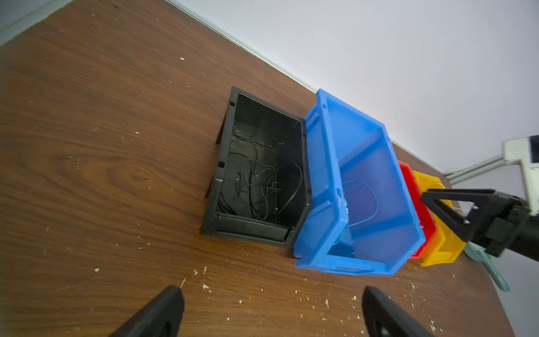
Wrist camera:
the black plastic bin near column 259, row 197 lateral side relative to the gripper: Left.
end effector approach distance the black plastic bin near column 259, row 197: 19.2 cm.
range to the blue bin near column 356, row 174 from gripper tips: 33.1 cm.
